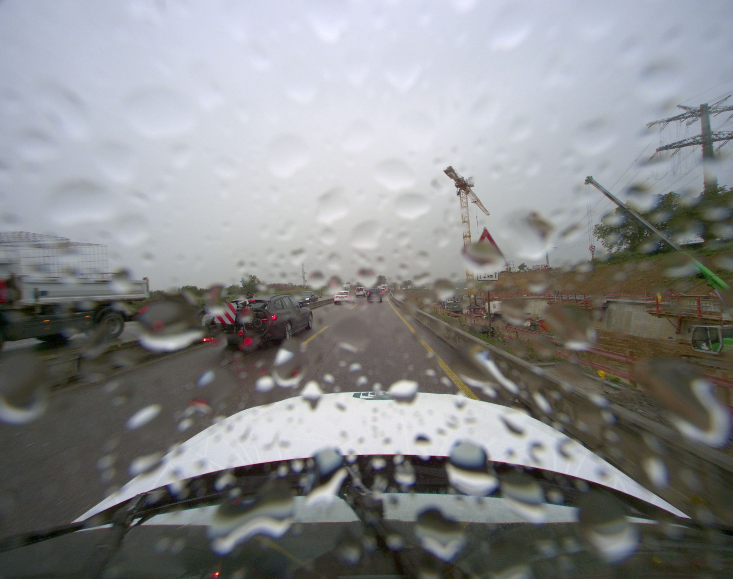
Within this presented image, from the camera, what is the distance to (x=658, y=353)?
2154 cm

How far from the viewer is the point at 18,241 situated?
8380 millimetres

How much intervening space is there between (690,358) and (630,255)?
1680 inches

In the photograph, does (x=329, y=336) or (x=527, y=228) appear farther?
(x=329, y=336)

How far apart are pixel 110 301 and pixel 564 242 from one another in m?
14.6

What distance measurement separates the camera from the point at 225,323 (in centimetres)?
573

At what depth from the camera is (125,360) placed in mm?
5849

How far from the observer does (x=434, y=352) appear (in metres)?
7.43

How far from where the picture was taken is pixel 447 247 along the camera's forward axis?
751cm

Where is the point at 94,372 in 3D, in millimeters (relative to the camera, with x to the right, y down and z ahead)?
(-5295, 1591, 5249)

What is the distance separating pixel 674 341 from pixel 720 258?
16.2 m

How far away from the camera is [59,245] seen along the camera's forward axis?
8.25 m

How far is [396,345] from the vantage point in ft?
24.4

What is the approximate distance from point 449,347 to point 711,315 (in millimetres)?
32619

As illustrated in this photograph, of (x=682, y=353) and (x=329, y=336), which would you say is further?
(x=682, y=353)

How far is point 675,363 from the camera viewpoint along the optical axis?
62.7 ft

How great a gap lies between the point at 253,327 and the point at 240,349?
0.53 m

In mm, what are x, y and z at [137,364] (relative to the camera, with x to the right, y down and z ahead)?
(-4531, 1461, 5301)

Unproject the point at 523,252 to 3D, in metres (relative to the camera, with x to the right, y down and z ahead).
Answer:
(3.90, -0.89, 7.03)

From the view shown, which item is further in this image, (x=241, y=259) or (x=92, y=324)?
(x=92, y=324)

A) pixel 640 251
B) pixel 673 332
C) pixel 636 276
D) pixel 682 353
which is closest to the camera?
pixel 682 353

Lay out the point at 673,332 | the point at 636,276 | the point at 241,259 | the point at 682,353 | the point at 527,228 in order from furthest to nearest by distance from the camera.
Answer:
the point at 636,276
the point at 673,332
the point at 682,353
the point at 527,228
the point at 241,259

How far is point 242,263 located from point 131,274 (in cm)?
867
